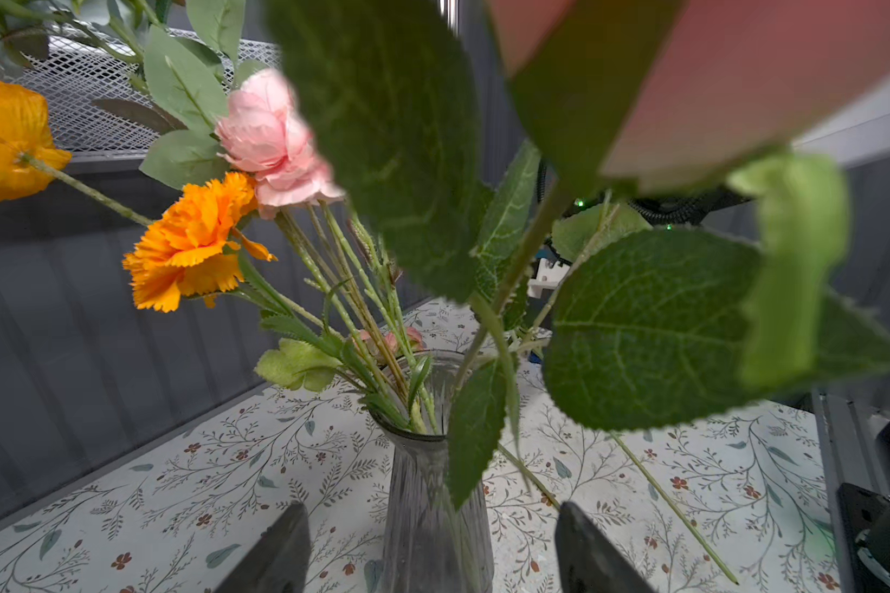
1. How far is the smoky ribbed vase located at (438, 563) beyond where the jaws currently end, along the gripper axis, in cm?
Approx. 10.6 centimeters.
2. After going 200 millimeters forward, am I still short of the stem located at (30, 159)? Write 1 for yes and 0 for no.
0
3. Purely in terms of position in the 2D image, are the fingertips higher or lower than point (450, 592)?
Higher.
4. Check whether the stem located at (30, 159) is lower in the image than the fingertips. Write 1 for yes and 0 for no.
0.
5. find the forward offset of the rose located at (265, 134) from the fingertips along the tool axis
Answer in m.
Approx. 0.125 meters.
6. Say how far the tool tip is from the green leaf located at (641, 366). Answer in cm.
Approx. 6.3 centimeters.
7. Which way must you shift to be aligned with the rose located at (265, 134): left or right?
Left.
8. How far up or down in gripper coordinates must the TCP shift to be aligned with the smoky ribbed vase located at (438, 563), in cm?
Down by 19.8 centimeters.
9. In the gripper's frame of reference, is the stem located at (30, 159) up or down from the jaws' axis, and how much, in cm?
Up by 6.9 centimeters.
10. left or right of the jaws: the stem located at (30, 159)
Left.
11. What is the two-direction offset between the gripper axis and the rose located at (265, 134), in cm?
Left by 7.7 centimeters / up by 8.1 centimeters.
